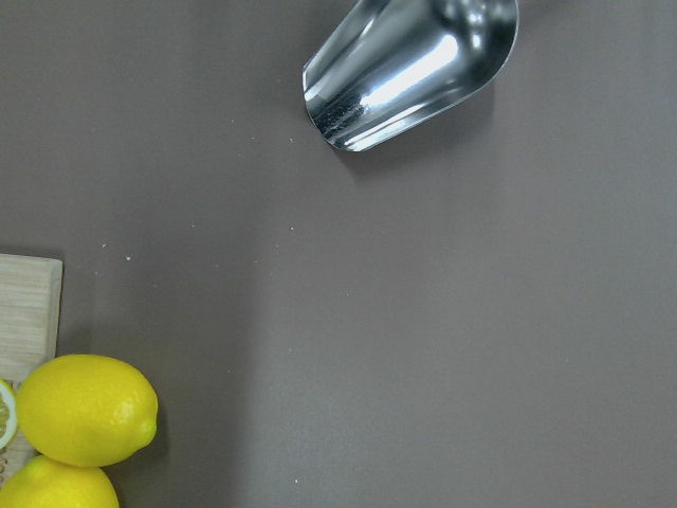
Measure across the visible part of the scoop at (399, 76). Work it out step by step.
Actual span: about 12.7 cm
Edges: (302, 76), (494, 76)
Apparent span = 494 - 302 = 192 px
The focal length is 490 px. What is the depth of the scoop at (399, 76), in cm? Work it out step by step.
Depth = focal length * actual span / apparent span = 490 * 12.7 / 192 = 32.4 cm
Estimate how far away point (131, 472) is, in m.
0.35
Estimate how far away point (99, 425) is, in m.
0.29
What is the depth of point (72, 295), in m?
0.35
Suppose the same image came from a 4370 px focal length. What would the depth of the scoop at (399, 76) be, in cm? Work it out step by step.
Depth = focal length * actual span / apparent span = 4370 * 12.7 / 192 = 289.1 cm
